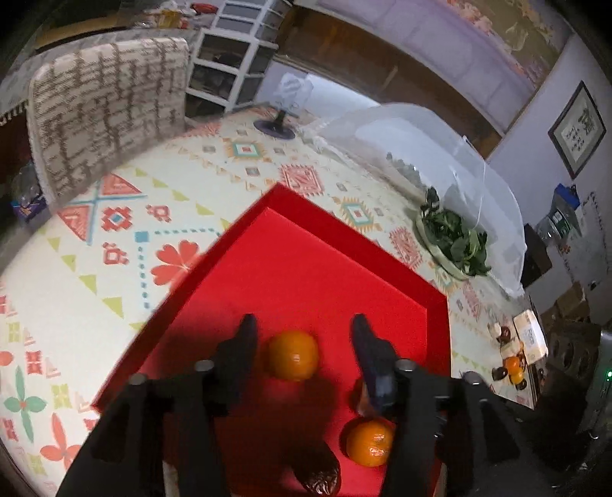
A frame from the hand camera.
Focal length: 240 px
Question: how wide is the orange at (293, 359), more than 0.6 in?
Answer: yes

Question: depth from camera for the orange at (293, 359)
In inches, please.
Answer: Estimated at 4.9 in.

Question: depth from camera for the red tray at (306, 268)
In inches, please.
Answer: Close to 8.4 in.

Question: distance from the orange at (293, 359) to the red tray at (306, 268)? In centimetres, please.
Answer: Roughly 10.3 cm.

